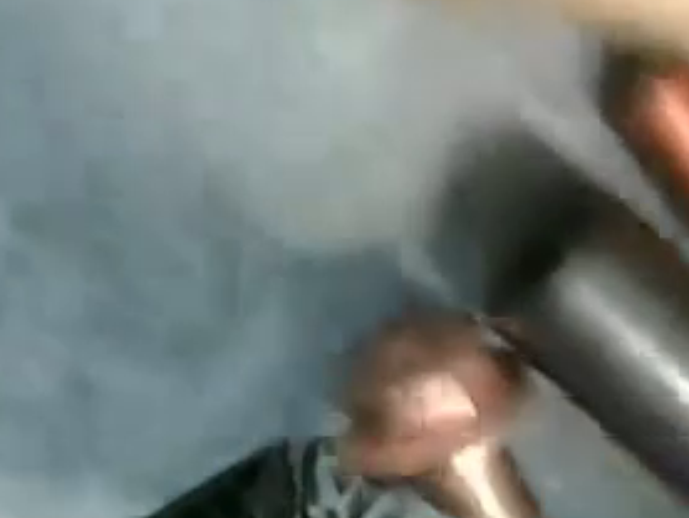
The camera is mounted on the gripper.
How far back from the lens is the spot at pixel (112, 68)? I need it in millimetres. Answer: about 114 mm
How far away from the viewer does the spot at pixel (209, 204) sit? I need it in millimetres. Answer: about 118 mm
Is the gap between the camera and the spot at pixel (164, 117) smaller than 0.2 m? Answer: yes
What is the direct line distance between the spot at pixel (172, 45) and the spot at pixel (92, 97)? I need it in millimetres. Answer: about 10 mm
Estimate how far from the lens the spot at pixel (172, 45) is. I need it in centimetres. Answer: about 11 cm
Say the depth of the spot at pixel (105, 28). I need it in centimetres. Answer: about 11 cm
